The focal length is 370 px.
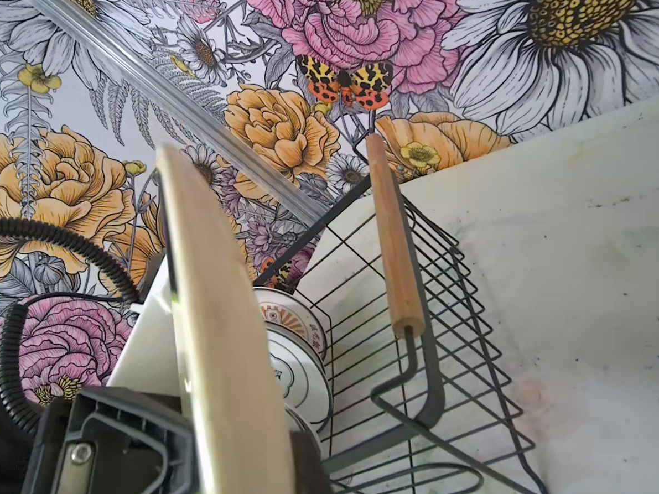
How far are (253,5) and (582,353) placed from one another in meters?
0.56

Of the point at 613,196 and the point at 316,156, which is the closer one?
the point at 613,196

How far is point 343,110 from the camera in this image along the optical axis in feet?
2.10

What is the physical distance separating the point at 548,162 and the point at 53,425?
0.53 m

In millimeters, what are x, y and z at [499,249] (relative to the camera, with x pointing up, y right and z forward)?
(-3, 192, 469)

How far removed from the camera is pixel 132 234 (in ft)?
2.35

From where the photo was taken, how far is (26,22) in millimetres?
644

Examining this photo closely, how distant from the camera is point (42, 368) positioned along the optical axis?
608 mm

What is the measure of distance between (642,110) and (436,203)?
243 mm

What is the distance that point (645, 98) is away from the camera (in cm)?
45.0

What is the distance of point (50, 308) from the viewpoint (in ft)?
2.04

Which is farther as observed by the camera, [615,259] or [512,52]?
[512,52]

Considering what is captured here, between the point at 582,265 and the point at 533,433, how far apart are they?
0.500ft

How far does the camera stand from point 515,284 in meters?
0.43

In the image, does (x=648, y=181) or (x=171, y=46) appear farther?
(x=171, y=46)

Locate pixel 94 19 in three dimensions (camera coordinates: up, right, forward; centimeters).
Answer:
(43.7, -48.2, 68.8)

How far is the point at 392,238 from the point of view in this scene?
0.28 meters
